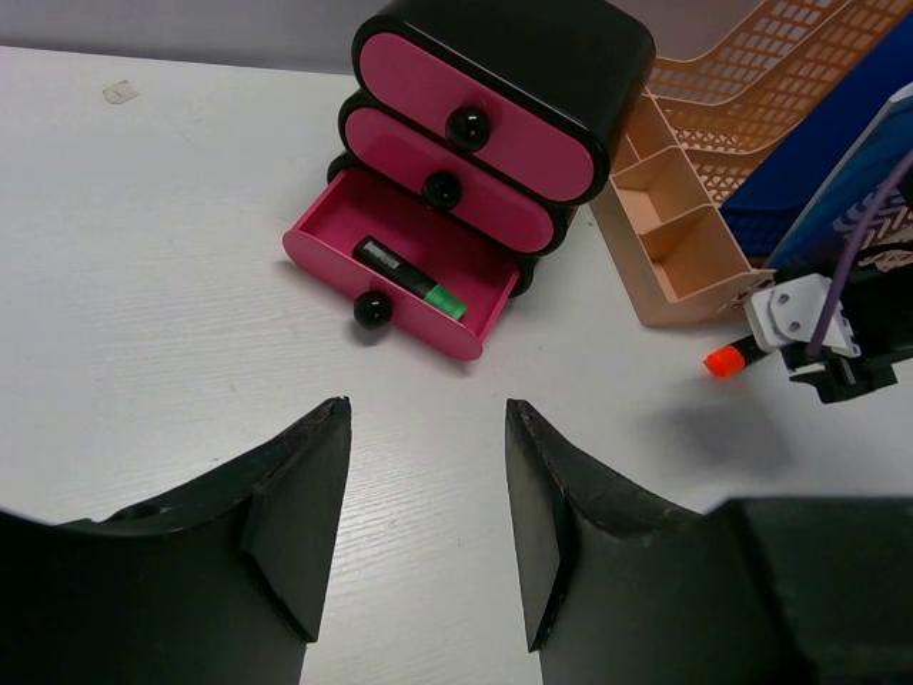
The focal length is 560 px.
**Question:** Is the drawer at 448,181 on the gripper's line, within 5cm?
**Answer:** No.

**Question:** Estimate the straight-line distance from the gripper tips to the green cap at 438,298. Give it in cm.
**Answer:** 31.0cm.

